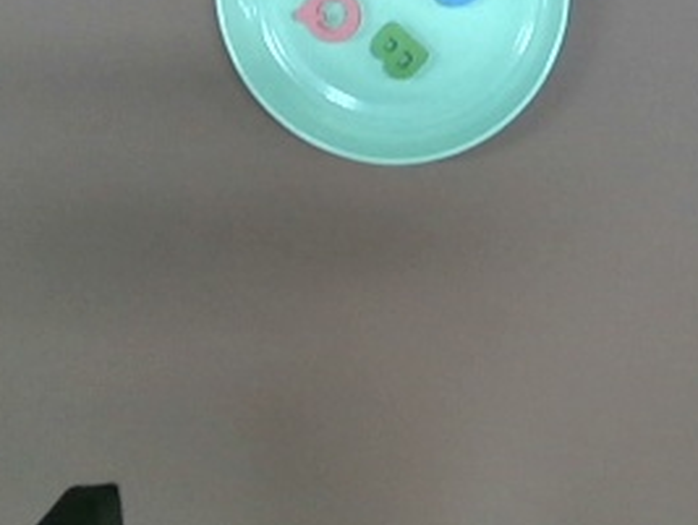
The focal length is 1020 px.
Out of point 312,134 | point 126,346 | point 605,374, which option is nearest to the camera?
point 312,134

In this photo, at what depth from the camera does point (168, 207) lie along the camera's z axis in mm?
641

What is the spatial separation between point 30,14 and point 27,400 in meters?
0.250

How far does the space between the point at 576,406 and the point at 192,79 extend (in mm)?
312

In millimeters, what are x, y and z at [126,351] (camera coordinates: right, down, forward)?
(-138, 54, 678)

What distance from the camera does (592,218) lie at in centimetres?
60.2

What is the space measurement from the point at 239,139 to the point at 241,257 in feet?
0.244

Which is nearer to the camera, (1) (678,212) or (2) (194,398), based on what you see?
(1) (678,212)

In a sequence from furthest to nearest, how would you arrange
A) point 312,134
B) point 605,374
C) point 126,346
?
point 126,346, point 605,374, point 312,134

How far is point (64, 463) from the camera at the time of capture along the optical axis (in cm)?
71.2

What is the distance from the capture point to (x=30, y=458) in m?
0.715

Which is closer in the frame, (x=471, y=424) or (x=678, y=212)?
(x=678, y=212)

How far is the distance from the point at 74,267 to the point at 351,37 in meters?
0.230

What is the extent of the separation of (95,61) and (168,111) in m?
0.052

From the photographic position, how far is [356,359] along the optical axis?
0.656 meters

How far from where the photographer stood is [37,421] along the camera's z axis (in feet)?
2.311

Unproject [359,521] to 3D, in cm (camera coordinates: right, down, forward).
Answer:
(0.9, 16.7, 69.4)

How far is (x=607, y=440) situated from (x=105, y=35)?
15.67 inches

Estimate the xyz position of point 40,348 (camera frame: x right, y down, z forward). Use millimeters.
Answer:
(-193, 52, 687)

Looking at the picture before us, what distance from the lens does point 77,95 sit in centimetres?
62.6

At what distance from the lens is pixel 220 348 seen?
26.28 inches

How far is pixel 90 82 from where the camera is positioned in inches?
24.51

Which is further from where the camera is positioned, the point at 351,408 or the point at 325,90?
the point at 351,408
